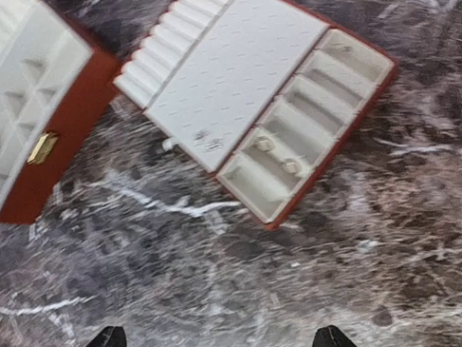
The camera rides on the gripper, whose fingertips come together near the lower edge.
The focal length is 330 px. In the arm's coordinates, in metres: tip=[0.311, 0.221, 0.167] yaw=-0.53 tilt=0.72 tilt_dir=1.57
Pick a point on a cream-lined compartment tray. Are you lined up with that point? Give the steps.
Cream-lined compartment tray: at (253, 83)
Spot straight below the gripper: (303, 278)
Error right in the picture ≈ -0.026 m
Error up in the picture ≈ 0.148 m
Picture right, in the arm's axes = (cos(yaw), sin(yaw)) = (cos(-0.53), sin(-0.53)) = (0.863, -0.506)
Picture up, in the arm's axes = (-sin(yaw), cos(yaw)) = (0.506, 0.863)
Move = error right · picture right + error up · picture up = -0.026 · (0.863, -0.506) + 0.148 · (0.506, 0.863) = (0.052, 0.141) m
New position = tip + move = (0.311, 0.221) + (0.052, 0.141) = (0.363, 0.362) m
Length of the move = √(0.052² + 0.141²) = 0.150 m
Lined up (within 0.02 m)? 0.150 ≥ 0.02, so no
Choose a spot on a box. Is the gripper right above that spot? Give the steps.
Box: at (17, 79)
Spot straight below the gripper: (303, 278)
Error right in the picture ≈ -0.360 m
Error up in the picture ≈ 0.238 m
Picture right, in the arm's axes = (cos(yaw), sin(yaw)) = (cos(-0.53), sin(-0.53)) = (0.863, -0.506)
Picture up, in the arm's axes = (-sin(yaw), cos(yaw)) = (0.506, 0.863)
Move = error right · picture right + error up · picture up = -0.360 · (0.863, -0.506) + 0.238 · (0.506, 0.863) = (-0.190, 0.388) m
New position = tip + move = (0.311, 0.221) + (-0.190, 0.388) = (0.121, 0.609) m
Length of the move = √((-0.190)² + 0.388²) = 0.432 m
Lined up (within 0.02 m)? 0.432 ≥ 0.02, so no
